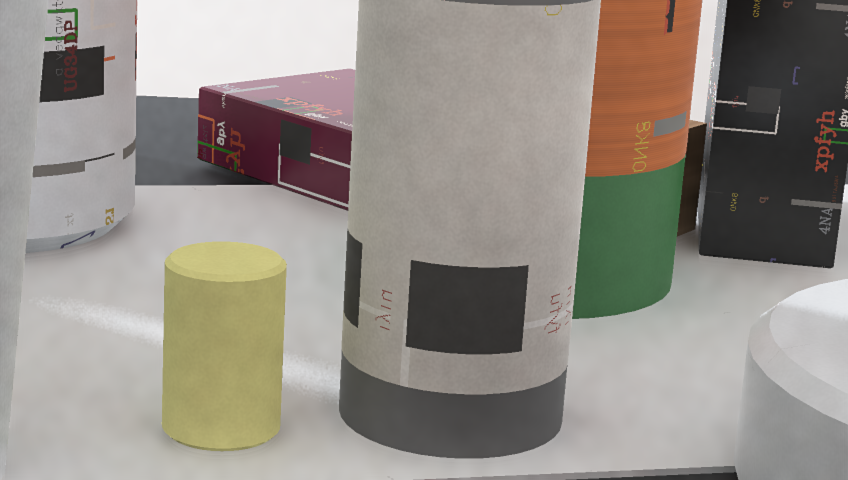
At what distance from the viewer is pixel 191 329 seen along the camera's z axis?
0.357 metres

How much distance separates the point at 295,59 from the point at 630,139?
9.314 feet

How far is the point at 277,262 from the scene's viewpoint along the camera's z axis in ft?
1.193

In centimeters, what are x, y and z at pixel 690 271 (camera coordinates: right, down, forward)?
(8.0, 0.9, 51.1)

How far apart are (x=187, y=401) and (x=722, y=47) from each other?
222 mm

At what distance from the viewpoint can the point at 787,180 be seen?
1.696 feet

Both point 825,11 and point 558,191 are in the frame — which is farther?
point 825,11

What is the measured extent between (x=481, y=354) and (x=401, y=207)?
0.118 ft

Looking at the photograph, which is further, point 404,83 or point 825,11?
point 825,11

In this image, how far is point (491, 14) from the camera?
1.119ft

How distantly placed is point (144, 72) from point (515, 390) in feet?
9.833

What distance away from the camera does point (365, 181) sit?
36.4cm

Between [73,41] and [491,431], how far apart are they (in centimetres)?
18.2

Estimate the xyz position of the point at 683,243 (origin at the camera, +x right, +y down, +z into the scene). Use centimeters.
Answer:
(8.2, 0.1, 54.0)

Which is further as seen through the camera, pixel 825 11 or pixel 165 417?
pixel 825 11

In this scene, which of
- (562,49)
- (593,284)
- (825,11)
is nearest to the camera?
(562,49)

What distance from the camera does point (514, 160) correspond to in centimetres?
35.1

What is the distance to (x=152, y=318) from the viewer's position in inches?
17.42

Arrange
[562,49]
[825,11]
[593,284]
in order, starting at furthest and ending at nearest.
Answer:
[825,11] > [593,284] > [562,49]

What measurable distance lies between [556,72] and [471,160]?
0.025 meters

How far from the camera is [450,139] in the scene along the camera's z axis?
349mm

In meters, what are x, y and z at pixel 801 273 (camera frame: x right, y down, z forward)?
(0.114, 0.010, 0.516)

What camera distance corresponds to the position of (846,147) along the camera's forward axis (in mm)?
512
